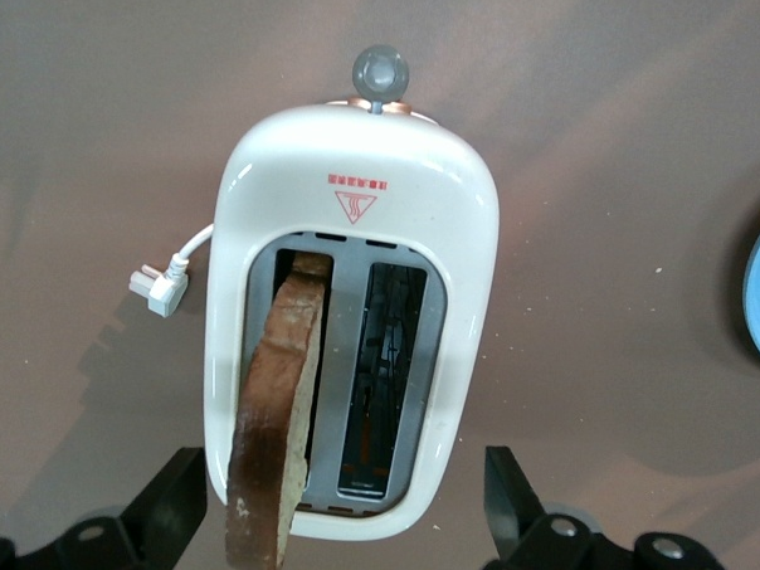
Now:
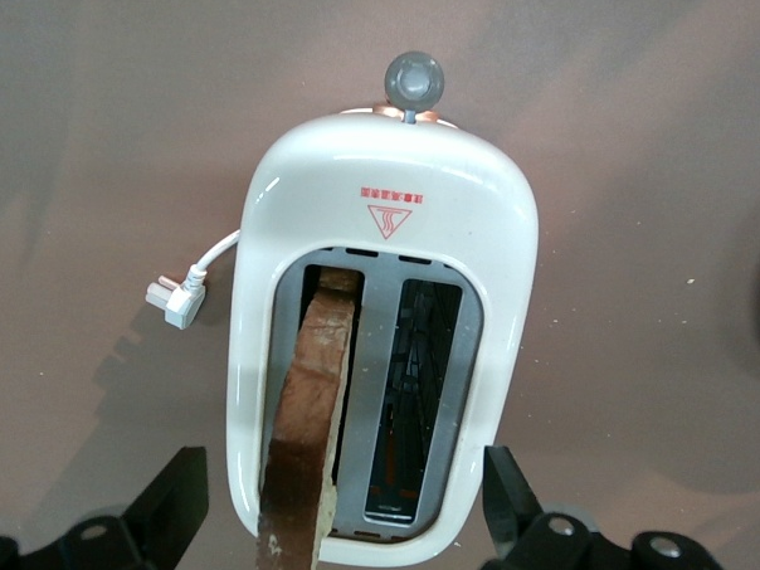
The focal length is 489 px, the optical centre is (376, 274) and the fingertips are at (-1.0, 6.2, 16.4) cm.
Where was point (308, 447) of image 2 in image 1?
[273, 415]
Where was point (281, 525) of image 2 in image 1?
[247, 488]
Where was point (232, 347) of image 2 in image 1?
[207, 328]
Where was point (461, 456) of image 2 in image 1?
[428, 432]
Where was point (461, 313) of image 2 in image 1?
[426, 295]
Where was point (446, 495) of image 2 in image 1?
[414, 471]
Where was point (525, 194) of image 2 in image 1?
[486, 182]
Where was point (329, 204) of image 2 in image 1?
[298, 190]
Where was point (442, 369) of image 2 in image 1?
[410, 350]
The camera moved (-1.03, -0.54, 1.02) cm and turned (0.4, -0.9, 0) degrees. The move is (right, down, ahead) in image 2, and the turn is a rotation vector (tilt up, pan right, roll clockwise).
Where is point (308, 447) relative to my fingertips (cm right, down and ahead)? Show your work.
In image 1: (273, 415)
Lens distortion: small
Without the rotation = (273, 415) rotated by (-0.4, 0.9, 0) degrees = (281, 418)
Parallax in y = 418 - 447 = -29 px
Pixels from centre = 418 - 274 = 144 px
Depth = (focal length * move down - pixels from centre * move ahead) / parallax = (489 * (-0.54) - 144 * 1.02) / (-29) = (-264.06 - 146.88) / (-29) = -410.94 / (-29) = 14.2 cm
Right of the camera = (x - centre x) * depth / focal length = (308 - 376) * 14.2 / 489 = -2.0 cm
Down from the camera = (y - centre y) * depth / focal length = (447 - 274) * 14.2 / 489 = 5.0 cm
From the fingertips = (right, down, depth) - fingertips = (-2.0, 5.0, 14.2) - (-1.0, 6.2, 16.4) = (-1.0, -1.2, -2.2) cm
Would the fingertips close on that exact spot? maybe
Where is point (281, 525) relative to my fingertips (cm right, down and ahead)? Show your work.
In image 1: (247, 488)
Lens distortion: small
Without the rotation = (247, 488) rotated by (-0.4, 0.9, 0) degrees = (255, 491)
Parallax in y = 491 - 525 = -34 px
Pixels from centre = 491 - 274 = 217 px
Depth = (focal length * move down - pixels from centre * move ahead) / parallax = (489 * (-0.54) - 217 * 1.02) / (-34) = (-264.06 - 221.34) / (-34) = -485.4 / (-34) = 14.3 cm
Right of the camera = (x - centre x) * depth / focal length = (281 - 376) * 14.3 / 489 = -2.8 cm
Down from the camera = (y - centre y) * depth / focal length = (525 - 274) * 14.3 / 489 = 7.3 cm
From the fingertips = (right, down, depth) - fingertips = (-2.8, 7.3, 14.3) - (-1.0, 6.2, 16.4) = (-1.8, 1.1, -2.1) cm
Would the fingertips close on that exact spot? yes
